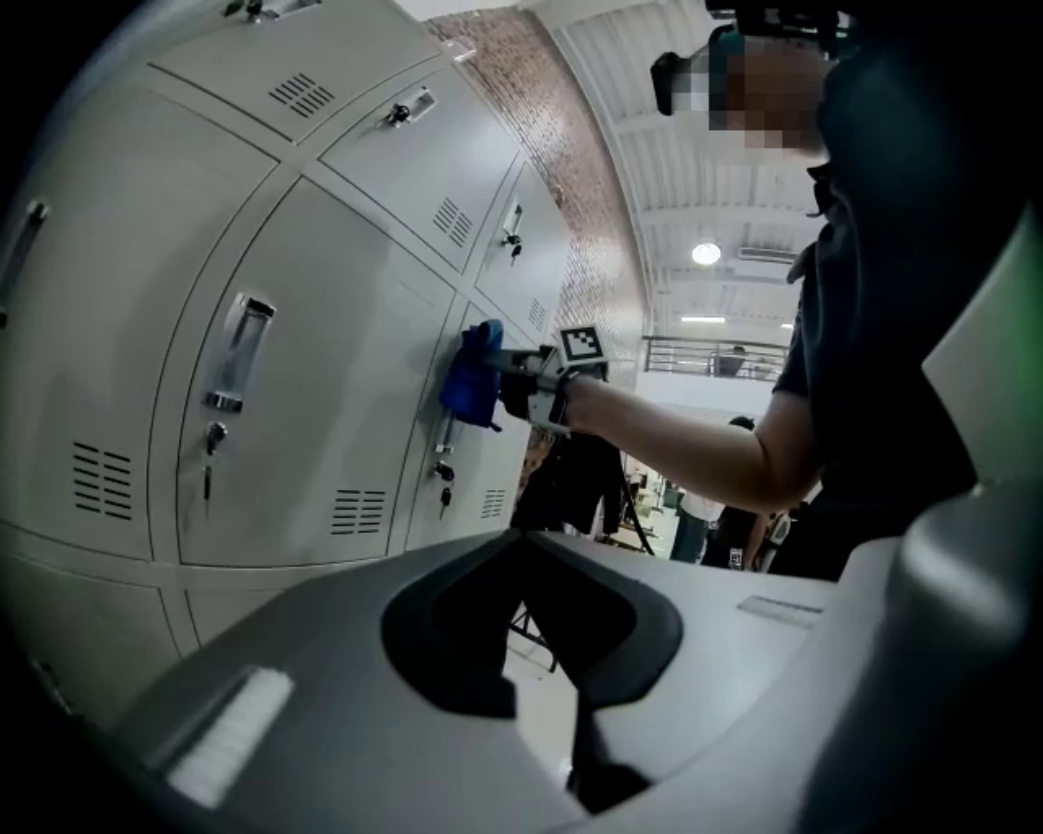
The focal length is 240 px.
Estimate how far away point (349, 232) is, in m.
0.21
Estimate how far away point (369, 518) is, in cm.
28.3
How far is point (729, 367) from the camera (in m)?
4.04
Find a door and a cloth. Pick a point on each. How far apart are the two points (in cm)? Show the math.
Door: at (326, 406), depth ≈ 23.0 cm
Cloth: at (476, 375), depth ≈ 36.1 cm
Difference across the image ≈ 15.6 cm
Depth difference = 36.1 - 23.0 = 13.1 cm
Total distance = sqrt(difference across the image^2 + depth difference^2) = sqrt(15.6^2 + 13.1^2) = 20.4 cm
